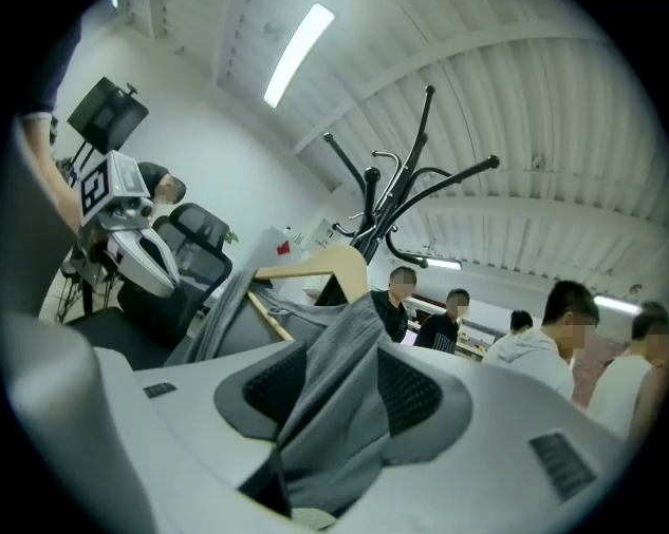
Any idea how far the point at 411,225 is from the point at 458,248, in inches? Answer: 34.0in
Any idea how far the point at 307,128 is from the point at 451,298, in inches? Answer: 97.9in
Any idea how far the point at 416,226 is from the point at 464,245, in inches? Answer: 32.1in
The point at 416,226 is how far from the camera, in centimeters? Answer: 237.9cm
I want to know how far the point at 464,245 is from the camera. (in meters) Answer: 2.020m
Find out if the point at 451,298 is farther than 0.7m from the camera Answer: yes
